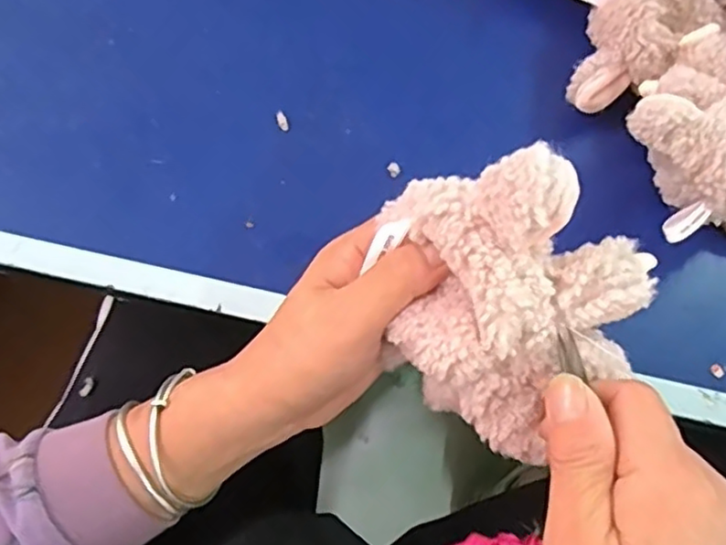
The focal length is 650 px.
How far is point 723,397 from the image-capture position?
37.2cm

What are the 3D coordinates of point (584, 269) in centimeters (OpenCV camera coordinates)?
(8.7, -0.1, 25.7)

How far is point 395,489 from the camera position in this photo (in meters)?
0.898

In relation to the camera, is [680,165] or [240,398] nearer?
[240,398]

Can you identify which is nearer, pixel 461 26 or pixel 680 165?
pixel 680 165

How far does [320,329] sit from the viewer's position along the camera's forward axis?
0.927 ft

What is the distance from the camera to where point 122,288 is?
0.384 metres

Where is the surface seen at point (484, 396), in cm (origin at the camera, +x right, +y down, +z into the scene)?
(5.0, 5.1, 27.1)

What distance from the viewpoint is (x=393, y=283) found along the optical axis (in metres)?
0.274

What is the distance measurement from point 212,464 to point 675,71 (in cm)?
34.1

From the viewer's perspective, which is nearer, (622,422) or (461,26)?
(622,422)

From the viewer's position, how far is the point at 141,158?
41.8 cm

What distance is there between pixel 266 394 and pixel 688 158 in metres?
0.259

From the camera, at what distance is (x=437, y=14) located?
477mm

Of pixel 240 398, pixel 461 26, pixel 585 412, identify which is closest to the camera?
pixel 585 412

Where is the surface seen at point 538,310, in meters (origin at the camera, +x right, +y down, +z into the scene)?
(0.067, 0.015, 0.252)

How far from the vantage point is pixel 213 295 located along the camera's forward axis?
1.258 feet

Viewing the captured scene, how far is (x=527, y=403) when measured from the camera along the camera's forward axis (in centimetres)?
27.1

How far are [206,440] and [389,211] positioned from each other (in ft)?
0.452

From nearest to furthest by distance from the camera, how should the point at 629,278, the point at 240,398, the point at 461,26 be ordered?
the point at 629,278 < the point at 240,398 < the point at 461,26

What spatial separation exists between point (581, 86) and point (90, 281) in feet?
1.066

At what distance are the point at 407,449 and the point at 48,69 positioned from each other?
657mm

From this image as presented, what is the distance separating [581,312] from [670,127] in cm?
15.7
